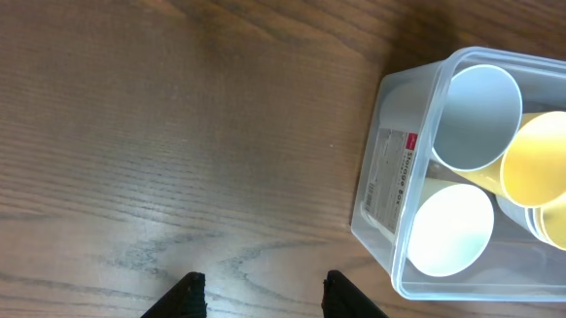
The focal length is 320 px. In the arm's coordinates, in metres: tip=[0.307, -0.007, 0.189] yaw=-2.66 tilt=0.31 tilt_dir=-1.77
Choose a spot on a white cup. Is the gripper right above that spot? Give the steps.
White cup: at (454, 217)
Where the gripper would land: (212, 166)
Gap right in the image: about 0.179 m
Gap up in the image: about -0.028 m
Image right, in the arm's axes = (cos(yaw), sin(yaw)) = (cos(-2.66), sin(-2.66)) = (-0.886, -0.463)
Image up, in the arm's axes = (-sin(yaw), cos(yaw)) = (0.463, -0.886)
Move = gap right * image right + gap up * image up = 0.179 * (-0.886, -0.463) + (-0.028) * (0.463, -0.886) = (-0.172, -0.058) m
Goal = tip + move = (0.307, -0.007) + (-0.172, -0.058) = (0.135, -0.065) m
Length of the move = sqrt((-0.172)^2 + (-0.058)^2) = 0.182 m
Lined up (within 0.02 m)? 0.182 >= 0.02, so no
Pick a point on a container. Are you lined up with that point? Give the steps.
Container: at (517, 272)
Where the gripper would land: (212, 166)
Gap right in the image: about 0.374 m
Gap up in the image: about -0.144 m
Image right, in the arm's axes = (cos(yaw), sin(yaw)) = (cos(-2.66), sin(-2.66)) = (-0.886, -0.463)
Image up, in the arm's axes = (-sin(yaw), cos(yaw)) = (0.463, -0.886)
Move = gap right * image right + gap up * image up = 0.374 * (-0.886, -0.463) + (-0.144) * (0.463, -0.886) = (-0.398, -0.046) m
Goal = tip + move = (0.307, -0.007) + (-0.398, -0.046) = (-0.091, -0.053) m
Length of the move = sqrt((-0.398)^2 + (-0.046)^2) = 0.401 m
Lined up (within 0.02 m)? 0.401 >= 0.02, so no
